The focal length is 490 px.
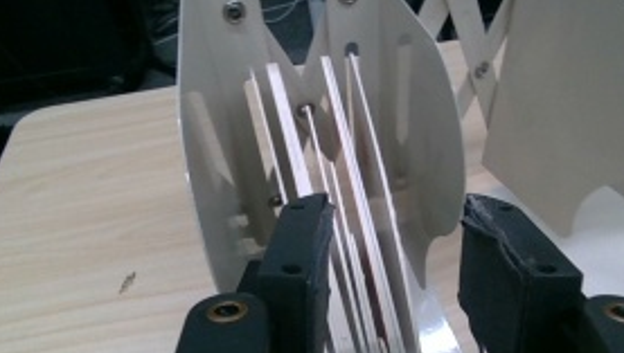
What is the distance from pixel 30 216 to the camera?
0.350 metres

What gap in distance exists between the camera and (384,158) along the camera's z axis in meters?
0.278

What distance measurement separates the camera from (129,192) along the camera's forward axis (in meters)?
0.358

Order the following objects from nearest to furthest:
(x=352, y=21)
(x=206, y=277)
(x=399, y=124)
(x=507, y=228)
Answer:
(x=507, y=228) → (x=352, y=21) → (x=399, y=124) → (x=206, y=277)

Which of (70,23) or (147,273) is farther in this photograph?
(70,23)

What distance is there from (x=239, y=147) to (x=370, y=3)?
0.093 meters

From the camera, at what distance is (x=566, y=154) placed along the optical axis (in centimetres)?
23.9

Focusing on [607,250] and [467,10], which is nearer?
[467,10]

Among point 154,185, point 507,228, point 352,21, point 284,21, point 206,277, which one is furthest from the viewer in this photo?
point 284,21

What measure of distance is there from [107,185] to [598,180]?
12.53 inches

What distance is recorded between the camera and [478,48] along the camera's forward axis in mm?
251

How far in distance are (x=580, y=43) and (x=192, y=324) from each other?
0.211 metres

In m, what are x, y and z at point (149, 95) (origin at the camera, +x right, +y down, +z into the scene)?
(-0.142, -0.070, 0.452)

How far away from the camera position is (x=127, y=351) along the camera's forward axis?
0.264m

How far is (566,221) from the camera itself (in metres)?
0.255

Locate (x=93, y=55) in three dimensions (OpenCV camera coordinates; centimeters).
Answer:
(-58.4, -32.4, 139.7)

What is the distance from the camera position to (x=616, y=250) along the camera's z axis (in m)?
0.274

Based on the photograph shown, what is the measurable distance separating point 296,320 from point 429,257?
22.7 centimetres

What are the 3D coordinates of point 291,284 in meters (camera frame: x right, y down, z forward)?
(-0.003, 0.017, 0.074)

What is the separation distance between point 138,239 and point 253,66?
6.21 inches

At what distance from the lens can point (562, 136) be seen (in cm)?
23.8

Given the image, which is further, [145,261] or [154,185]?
[154,185]
